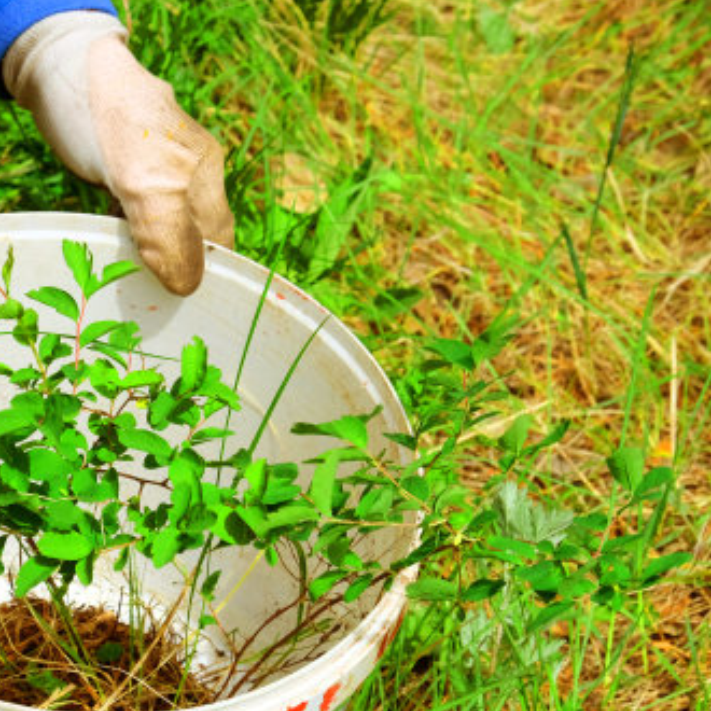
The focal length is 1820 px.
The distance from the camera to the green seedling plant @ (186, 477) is 76.0 centimetres.
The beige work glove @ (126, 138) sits 95.0 centimetres from the camera.
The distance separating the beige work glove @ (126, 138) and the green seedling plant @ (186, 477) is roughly 25.8 centimetres.
